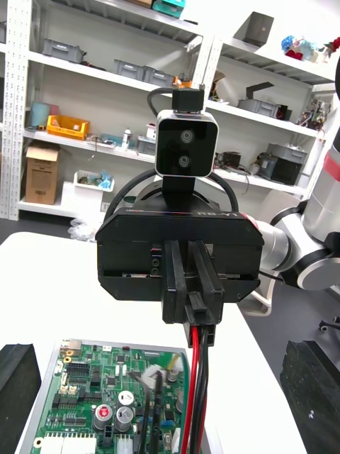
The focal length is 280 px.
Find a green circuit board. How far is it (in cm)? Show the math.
Position in the image: (79, 380)
Edges: (46, 396), (178, 409)
Span in the image = √((178 − 46)² + (409 − 396)²) = 133 px
Actual span ≈ 15.6 cm
Distance = focal length × actual span ÷ span in the image = 280 × 15.6 ÷ 133 = 32.8 cm
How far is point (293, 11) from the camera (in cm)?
224.5
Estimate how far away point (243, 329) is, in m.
0.76
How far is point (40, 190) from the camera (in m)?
2.44
